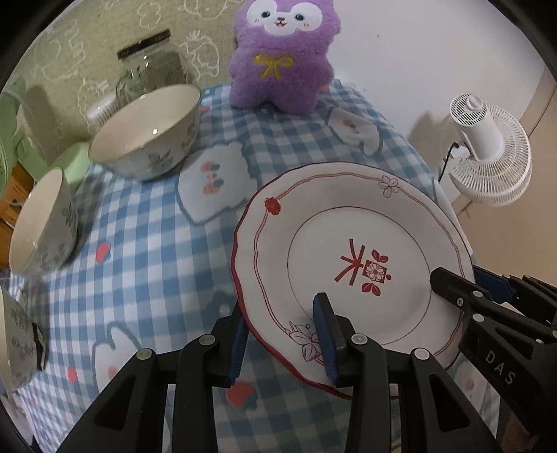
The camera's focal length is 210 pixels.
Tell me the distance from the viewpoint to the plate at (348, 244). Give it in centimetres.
15.0 centimetres
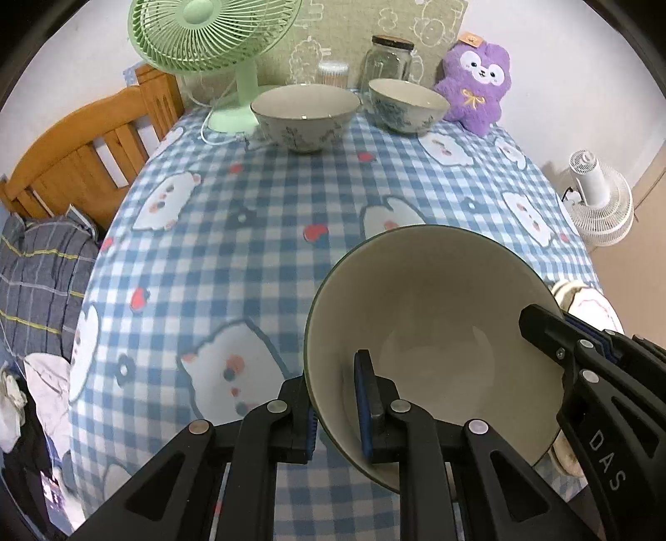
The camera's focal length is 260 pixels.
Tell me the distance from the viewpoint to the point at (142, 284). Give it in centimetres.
19.3 centimetres
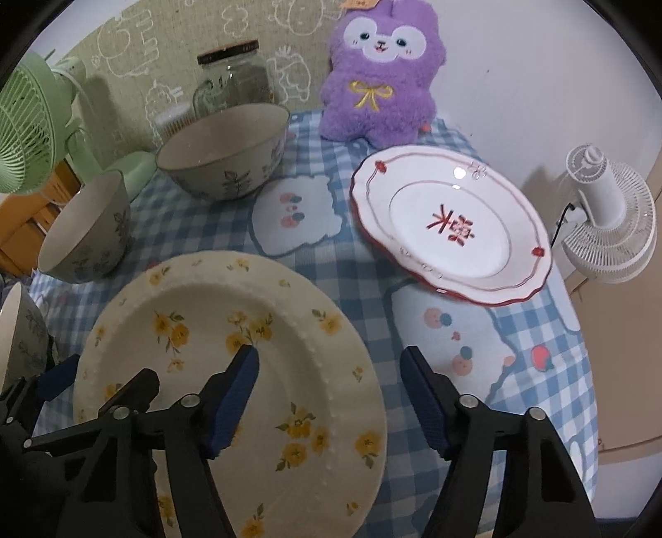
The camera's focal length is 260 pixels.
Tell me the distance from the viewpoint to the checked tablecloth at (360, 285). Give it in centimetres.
17.3 centimetres
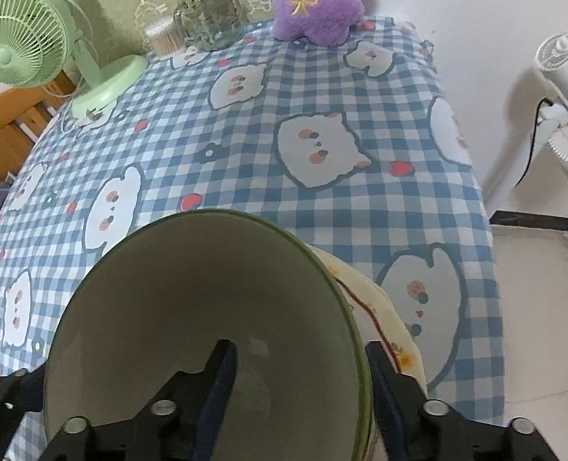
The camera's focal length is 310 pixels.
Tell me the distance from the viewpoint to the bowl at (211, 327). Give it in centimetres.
12.0 centimetres
